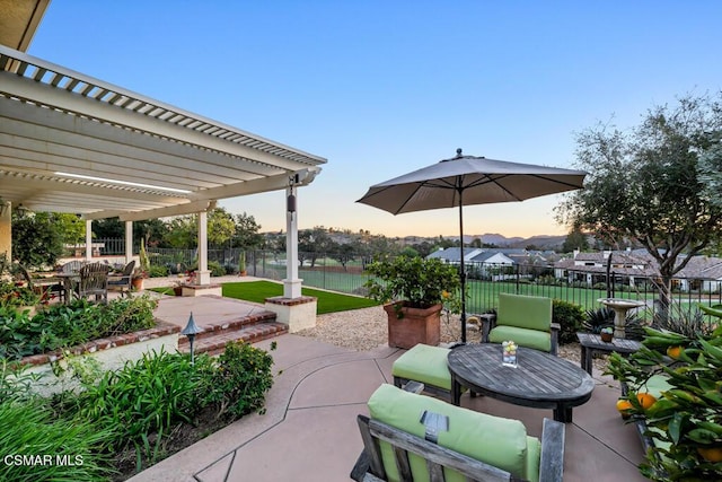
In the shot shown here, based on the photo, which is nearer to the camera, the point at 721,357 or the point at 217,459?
the point at 721,357

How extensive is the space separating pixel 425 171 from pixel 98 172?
6040 millimetres

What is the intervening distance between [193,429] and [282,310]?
3.23 meters

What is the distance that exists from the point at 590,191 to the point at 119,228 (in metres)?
29.0

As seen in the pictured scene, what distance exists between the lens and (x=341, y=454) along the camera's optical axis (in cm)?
239

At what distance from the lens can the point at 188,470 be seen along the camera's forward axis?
224 cm

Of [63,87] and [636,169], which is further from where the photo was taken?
[636,169]

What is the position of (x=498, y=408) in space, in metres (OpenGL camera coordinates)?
(1.32, -1.61, -3.04)

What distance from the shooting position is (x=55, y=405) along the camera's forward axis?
9.42ft

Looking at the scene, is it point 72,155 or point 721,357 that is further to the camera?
point 72,155

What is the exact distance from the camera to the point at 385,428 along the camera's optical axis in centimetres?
136

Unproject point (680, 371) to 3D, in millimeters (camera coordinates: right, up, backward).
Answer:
(766, -313, -754)

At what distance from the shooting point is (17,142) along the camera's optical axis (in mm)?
4230

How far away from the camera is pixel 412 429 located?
1.34 metres

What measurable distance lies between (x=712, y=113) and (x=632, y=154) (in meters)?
1.09

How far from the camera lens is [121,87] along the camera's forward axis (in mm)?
3434

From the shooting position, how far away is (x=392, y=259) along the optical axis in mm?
5473

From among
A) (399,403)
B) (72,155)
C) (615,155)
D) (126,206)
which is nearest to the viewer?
(399,403)

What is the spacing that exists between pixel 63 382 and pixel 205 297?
5.48m

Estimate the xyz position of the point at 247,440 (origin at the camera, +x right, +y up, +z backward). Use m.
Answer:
(-0.94, -1.65, -2.60)

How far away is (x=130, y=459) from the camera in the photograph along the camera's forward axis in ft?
7.80

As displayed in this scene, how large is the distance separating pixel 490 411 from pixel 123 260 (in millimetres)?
17432

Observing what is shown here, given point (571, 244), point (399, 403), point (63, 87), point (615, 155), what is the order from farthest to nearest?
point (571, 244), point (615, 155), point (63, 87), point (399, 403)
